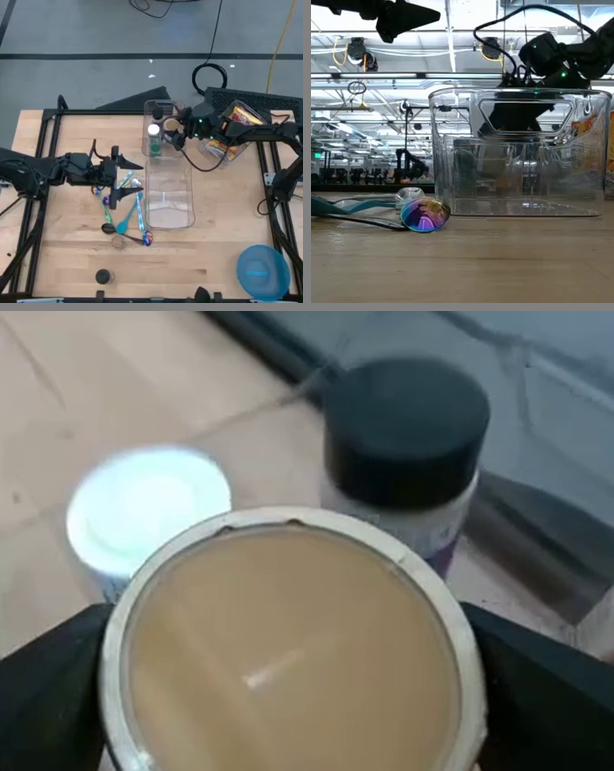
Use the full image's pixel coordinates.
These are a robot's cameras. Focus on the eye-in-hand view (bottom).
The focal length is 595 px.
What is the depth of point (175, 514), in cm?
15.3
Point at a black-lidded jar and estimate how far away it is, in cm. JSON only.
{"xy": [406, 425], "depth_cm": 15.6}
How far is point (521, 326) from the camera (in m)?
1.721
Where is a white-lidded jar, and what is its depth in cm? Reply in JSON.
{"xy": [149, 497], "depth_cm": 15.9}
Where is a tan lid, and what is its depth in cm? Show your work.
Location: (286, 663)
Endpoints: (99, 679), (482, 679)
Size in pixels = 482 - 99 = 383 px
Physical size ≈ 5.7 cm
Depth = focal length * physical size / size in pixels = 595 * 5.7 / 383 = 8.9 cm
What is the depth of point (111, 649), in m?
0.091
